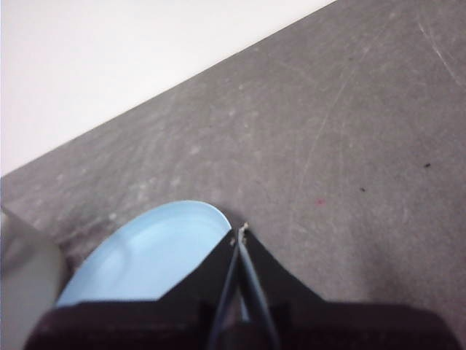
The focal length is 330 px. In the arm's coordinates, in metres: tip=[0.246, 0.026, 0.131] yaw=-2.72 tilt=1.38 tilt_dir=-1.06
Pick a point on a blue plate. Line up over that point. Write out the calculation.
Blue plate: pixel (156, 251)
Going straight down, the gripper lands: below the picture
Error right in the picture: about -0.148 m
Error up in the picture: about 0.147 m
Picture right, in the arm's axes = (cos(yaw), sin(yaw)) = (cos(-2.72), sin(-2.72)) = (-0.912, -0.409)
Picture up, in the arm's axes = (-sin(yaw), cos(yaw)) = (0.409, -0.912)
Move = error right * picture right + error up * picture up = -0.148 * (-0.912, -0.409) + 0.147 * (0.409, -0.912) = (0.195, -0.074) m
Goal = tip + move = (0.246, 0.026) + (0.195, -0.074) = (0.441, -0.048) m
Distance to move = sqrt(0.195^2 + (-0.074)^2) = 0.209 m
Lined up before the move (within 0.02 m)? 0.209 >= 0.02, so no
